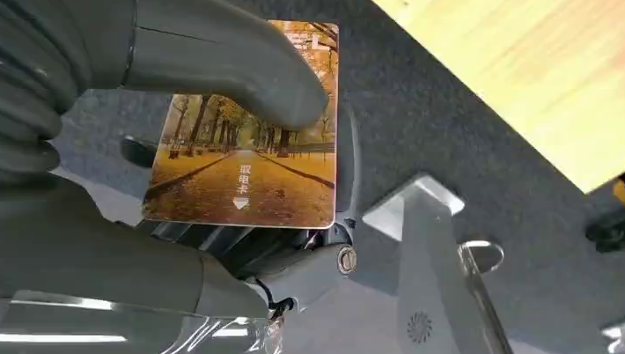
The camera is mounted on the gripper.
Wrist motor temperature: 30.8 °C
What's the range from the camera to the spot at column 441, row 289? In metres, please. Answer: 1.13 m
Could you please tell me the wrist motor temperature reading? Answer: 30.8 °C
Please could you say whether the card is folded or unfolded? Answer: Unfolded
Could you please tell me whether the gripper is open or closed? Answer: It is closed around a card.
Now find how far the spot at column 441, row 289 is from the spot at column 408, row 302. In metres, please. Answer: 0.15 m
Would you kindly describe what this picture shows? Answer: A dark grey robotic hand holds a card printed with an autumn tree-lined path, above a grey floor with a light wooden surface at the upper right.
